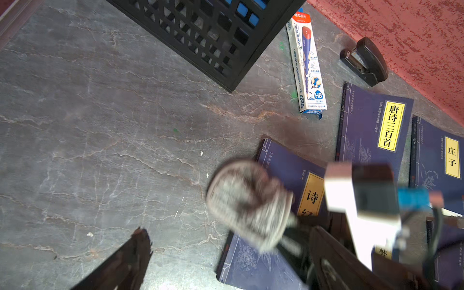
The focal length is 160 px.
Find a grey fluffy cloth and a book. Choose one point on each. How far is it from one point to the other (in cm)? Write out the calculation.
Grey fluffy cloth: at (249, 199), depth ~ 19.9 cm
Book: at (374, 115), depth ~ 33.0 cm
Difference across the image ~ 29.5 cm
Depth difference = 33.0 - 19.9 = 13.1 cm
Total distance = sqrt(difference across the image**2 + depth difference**2) = sqrt(29.5**2 + 13.1**2) = 32.3 cm
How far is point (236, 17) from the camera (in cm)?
15.2
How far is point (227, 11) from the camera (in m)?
0.151
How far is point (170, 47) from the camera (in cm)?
23.2
